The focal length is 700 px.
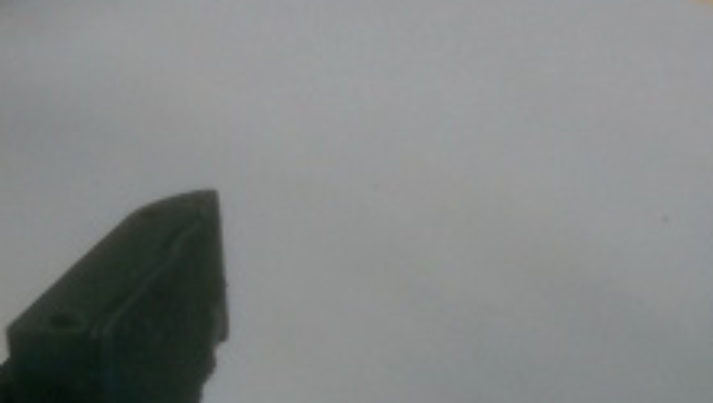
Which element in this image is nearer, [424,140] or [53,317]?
[53,317]

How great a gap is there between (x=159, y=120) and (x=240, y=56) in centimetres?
5.3

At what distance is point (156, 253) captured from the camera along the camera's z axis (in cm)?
8.1

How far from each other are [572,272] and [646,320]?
0.030 m

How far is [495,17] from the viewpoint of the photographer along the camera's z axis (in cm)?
34.7

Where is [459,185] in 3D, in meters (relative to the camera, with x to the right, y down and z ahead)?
(0.041, -0.006, 0.274)

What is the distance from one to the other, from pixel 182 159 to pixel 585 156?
0.165 metres

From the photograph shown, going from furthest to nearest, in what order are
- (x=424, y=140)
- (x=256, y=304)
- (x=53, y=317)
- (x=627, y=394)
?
(x=424, y=140) > (x=256, y=304) > (x=627, y=394) > (x=53, y=317)

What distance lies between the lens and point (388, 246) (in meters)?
0.256

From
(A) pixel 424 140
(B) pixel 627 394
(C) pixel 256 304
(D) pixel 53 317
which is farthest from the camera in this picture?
(A) pixel 424 140

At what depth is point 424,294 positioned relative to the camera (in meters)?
0.241

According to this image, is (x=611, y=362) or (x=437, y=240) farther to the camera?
(x=437, y=240)

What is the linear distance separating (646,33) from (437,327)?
0.197m

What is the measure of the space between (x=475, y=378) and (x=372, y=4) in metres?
0.213

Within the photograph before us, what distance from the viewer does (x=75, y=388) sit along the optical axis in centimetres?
6.8

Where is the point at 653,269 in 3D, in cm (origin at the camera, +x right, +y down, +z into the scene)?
(10.6, 2.4, 24.2)

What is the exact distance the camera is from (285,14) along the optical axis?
357 millimetres

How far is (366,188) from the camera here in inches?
10.87

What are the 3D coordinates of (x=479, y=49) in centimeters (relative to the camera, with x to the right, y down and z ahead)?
(5.9, -7.3, 33.0)

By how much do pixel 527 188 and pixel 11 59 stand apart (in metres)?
0.248

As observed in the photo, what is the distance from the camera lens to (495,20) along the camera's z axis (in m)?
0.345

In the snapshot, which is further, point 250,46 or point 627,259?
point 250,46

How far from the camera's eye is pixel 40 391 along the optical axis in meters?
0.068
